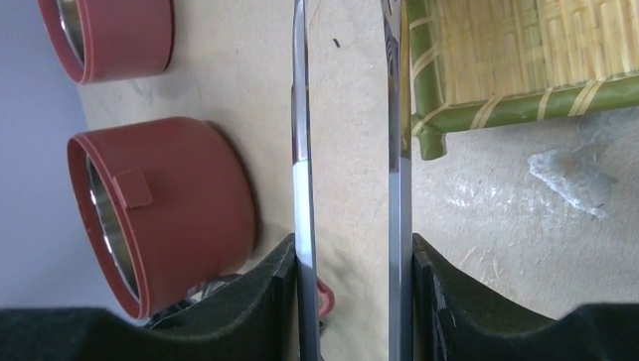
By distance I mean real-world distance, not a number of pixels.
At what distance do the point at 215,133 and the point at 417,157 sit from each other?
188 mm

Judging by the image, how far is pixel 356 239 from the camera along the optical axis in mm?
258

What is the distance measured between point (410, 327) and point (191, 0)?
309 mm

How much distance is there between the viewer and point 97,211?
38.8 cm

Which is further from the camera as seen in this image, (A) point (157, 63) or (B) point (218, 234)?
(A) point (157, 63)

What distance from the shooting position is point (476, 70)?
148 mm

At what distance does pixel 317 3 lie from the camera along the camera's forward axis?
8.92 inches

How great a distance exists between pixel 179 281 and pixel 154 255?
31 mm

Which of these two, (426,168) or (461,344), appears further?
(426,168)

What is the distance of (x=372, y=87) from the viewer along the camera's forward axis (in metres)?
0.213

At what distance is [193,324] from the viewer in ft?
0.242

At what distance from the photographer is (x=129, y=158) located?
290 mm

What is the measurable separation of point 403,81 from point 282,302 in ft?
0.223

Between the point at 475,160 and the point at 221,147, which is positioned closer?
the point at 475,160

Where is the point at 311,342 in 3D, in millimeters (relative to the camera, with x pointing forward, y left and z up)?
(117, 2, -44)

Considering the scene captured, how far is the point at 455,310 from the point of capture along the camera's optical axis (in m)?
0.078

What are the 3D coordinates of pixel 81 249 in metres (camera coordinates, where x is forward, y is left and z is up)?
(0.789, 0.411, -0.120)

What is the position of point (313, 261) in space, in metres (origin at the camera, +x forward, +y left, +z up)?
(0.120, 0.001, -0.022)

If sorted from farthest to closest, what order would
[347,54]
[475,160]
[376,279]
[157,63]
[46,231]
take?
[46,231] > [157,63] > [376,279] > [347,54] > [475,160]

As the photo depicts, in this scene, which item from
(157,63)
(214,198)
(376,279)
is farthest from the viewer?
(157,63)

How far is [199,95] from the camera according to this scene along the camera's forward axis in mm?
371

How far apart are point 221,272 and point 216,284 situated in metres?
0.010

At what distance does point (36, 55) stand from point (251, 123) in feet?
1.805
